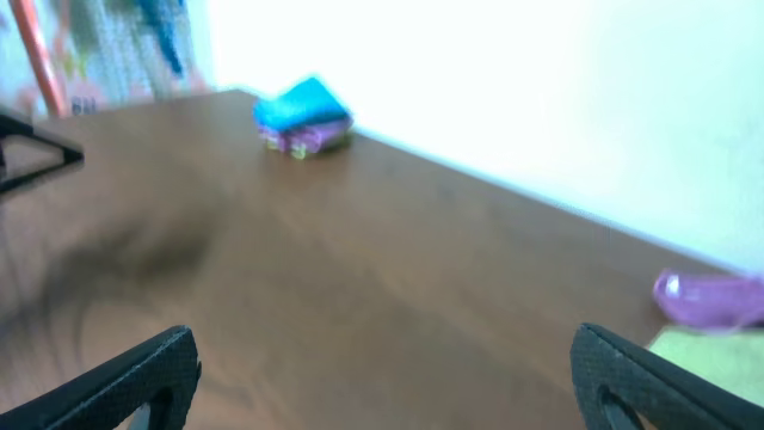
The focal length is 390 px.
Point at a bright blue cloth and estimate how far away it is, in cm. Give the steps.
Location: (306, 106)
Opposite edges: (253, 114), (334, 97)
Size in pixels = √((334 − 253)² + (114 − 97)²) = 83 px
Physical size ≈ 14.8 cm
Distance from the camera = focal length × physical size ÷ size in pixels = 390 × 14.8 ÷ 83 = 69.5 cm
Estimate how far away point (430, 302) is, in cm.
41.7
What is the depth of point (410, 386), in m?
0.33
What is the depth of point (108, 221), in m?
0.49
